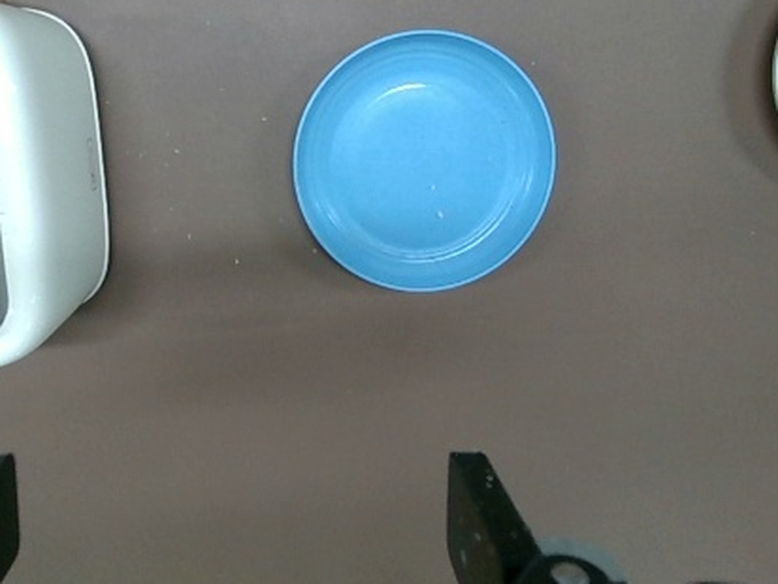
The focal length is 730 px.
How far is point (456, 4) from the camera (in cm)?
55.4
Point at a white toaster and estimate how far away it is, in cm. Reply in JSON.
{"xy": [40, 166], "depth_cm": 42.6}
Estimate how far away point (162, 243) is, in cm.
57.9
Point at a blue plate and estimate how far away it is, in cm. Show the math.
Position in the image: (426, 161)
Opposite edges: (292, 162), (556, 162)
Span in the image = 556 - 292 = 264 px
Actual span ~ 19.9 cm
Distance = focal length * actual span / span in the image = 730 * 19.9 / 264 = 55.0 cm
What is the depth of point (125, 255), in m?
0.58
